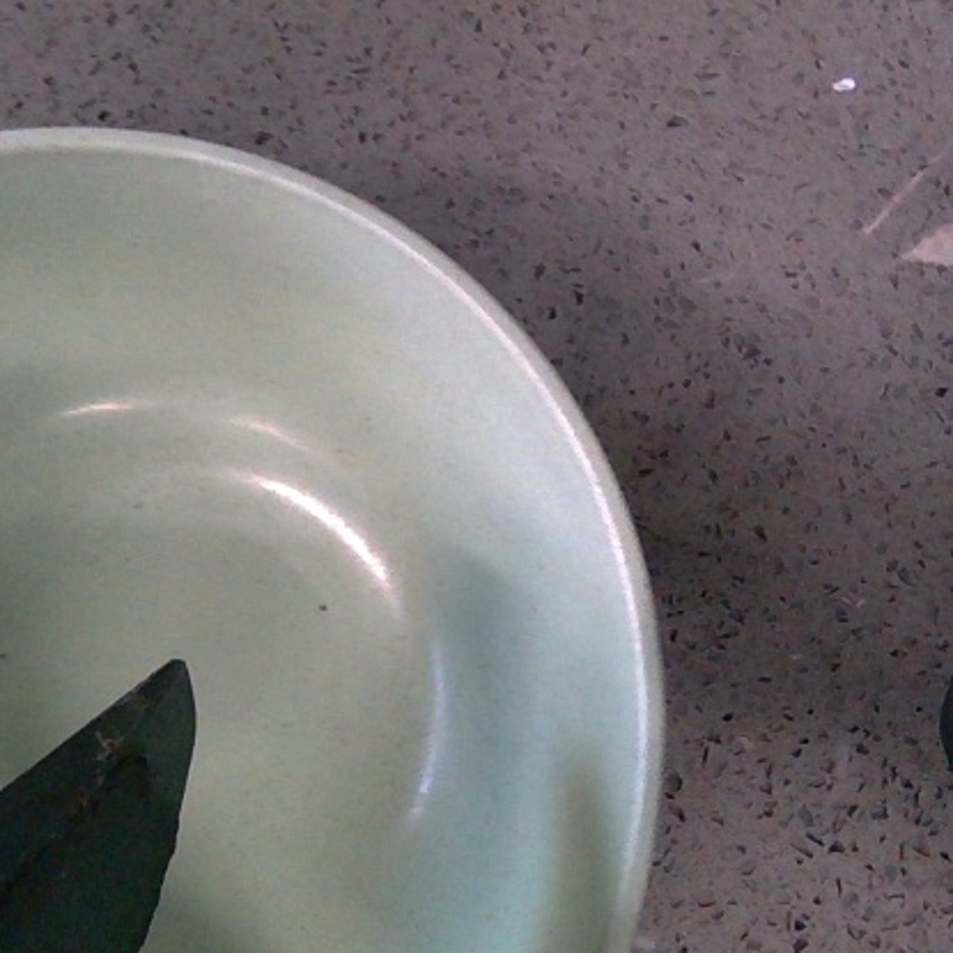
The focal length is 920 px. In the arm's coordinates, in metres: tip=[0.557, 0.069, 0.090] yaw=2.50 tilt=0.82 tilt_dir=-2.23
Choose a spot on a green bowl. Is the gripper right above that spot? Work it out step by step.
Green bowl: at (102, 403)
Spot straight below the gripper: (527, 700)
Error right in the picture ≈ -0.066 m
Error up in the picture ≈ 0.045 m
Picture right, in the arm's axes = (cos(yaw), sin(yaw)) = (cos(2.50), sin(2.50)) = (-0.801, 0.598)
Picture up, in the arm's axes = (-sin(yaw), cos(yaw)) = (-0.598, -0.801)
Move = error right × picture right + error up × picture up = -0.066 × (-0.801, 0.598) + 0.045 × (-0.598, -0.801) = (0.026, -0.076) m
New position = tip + move = (0.557, 0.069) + (0.026, -0.076) = (0.583, -0.007) m
Length of the move = √(0.026² + (-0.076)²) = 0.080 m
Lined up (within 0.02 m)? 0.080 ≥ 0.02, so no
